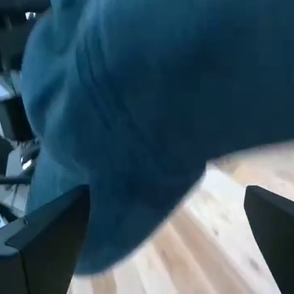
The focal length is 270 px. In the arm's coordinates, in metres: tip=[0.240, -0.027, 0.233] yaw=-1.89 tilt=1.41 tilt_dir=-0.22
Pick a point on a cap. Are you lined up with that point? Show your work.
Cap: pixel (182, 106)
Going straight down, the gripper lands at: (167, 194)
Offset right in the picture ≈ 0.023 m
Offset up in the picture ≈ -0.001 m
Picture right, in the arm's axes = (cos(yaw), sin(yaw)) = (cos(-1.89), sin(-1.89)) = (-0.314, -0.949)
Picture up, in the arm's axes = (-sin(yaw), cos(yaw)) = (0.949, -0.314)
Move = offset right · picture right + offset up · picture up = 0.023 · (-0.314, -0.949) + (-0.001) · (0.949, -0.314) = (-0.008, -0.022) m
Goal = tip + move = (0.240, -0.027) + (-0.008, -0.022) = (0.232, -0.049) m
Length of the move = √((-0.008)² + (-0.022)²) = 0.023 m
Lined up (within 0.02 m)? 0.023 ≥ 0.02, so no
